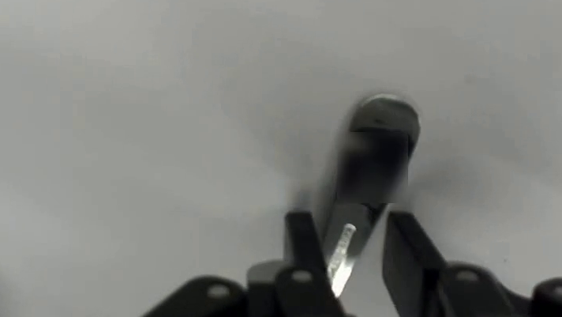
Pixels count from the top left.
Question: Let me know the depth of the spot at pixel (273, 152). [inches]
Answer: 6.5 in

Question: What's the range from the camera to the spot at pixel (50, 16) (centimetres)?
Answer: 15.6 cm

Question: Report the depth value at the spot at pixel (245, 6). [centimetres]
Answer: 15.3 cm

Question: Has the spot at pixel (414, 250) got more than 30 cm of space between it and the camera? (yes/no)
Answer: No

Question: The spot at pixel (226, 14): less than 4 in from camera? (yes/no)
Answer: No

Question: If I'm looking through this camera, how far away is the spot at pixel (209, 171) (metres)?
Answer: 0.168 m

